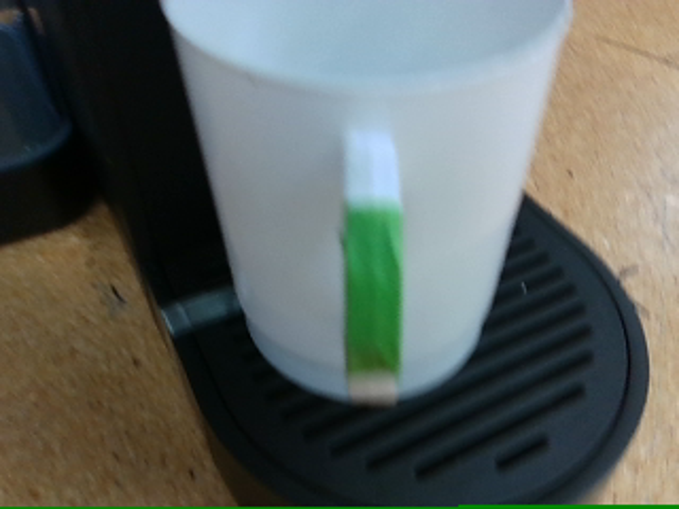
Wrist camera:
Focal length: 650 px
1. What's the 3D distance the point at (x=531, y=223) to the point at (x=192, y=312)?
104 millimeters
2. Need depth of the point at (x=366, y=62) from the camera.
161 millimeters
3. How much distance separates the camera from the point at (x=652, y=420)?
185 millimeters
